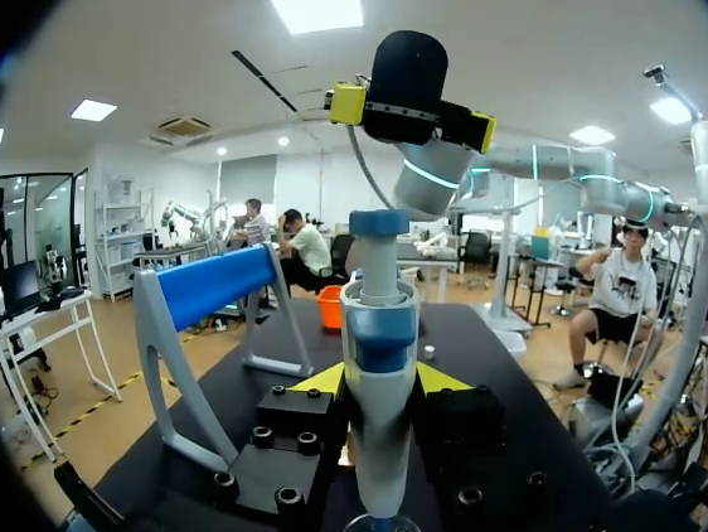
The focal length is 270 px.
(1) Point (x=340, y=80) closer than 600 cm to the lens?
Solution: yes
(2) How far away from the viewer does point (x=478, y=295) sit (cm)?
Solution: 356.5 cm
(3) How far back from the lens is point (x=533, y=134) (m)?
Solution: 3.304 m
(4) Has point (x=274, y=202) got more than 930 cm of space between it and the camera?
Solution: no
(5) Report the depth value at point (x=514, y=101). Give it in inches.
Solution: 95.3 in
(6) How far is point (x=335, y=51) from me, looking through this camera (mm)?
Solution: 1849 mm
